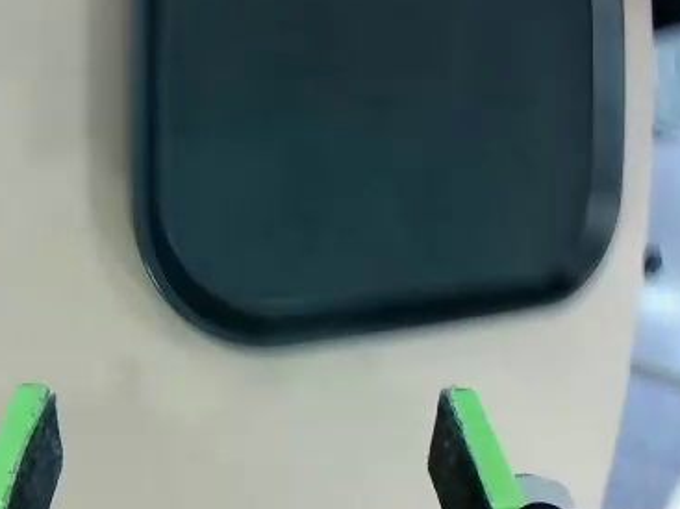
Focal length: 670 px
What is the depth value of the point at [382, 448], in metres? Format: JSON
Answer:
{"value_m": 0.31}
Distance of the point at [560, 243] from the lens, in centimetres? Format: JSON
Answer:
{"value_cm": 35}
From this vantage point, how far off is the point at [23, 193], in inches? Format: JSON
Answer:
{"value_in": 8}
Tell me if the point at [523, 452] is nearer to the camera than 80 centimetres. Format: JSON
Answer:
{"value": true}
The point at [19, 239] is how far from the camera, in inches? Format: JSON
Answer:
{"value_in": 9}
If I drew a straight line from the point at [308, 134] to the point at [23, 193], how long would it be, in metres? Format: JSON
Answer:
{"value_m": 0.11}
